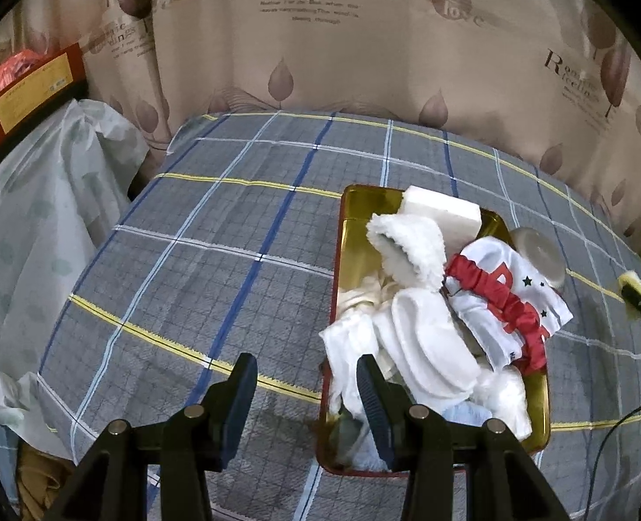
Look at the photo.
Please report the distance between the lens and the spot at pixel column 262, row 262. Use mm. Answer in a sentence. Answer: I'd say 249 mm.
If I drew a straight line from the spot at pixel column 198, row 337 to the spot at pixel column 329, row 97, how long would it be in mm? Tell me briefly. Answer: Looks like 458 mm.
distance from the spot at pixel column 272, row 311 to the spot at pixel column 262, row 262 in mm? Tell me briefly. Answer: Somewhere around 53 mm.
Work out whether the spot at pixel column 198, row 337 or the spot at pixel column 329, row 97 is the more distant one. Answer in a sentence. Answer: The spot at pixel column 329, row 97 is further.
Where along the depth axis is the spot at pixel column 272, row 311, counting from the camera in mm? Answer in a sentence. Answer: I'd say 219 mm.
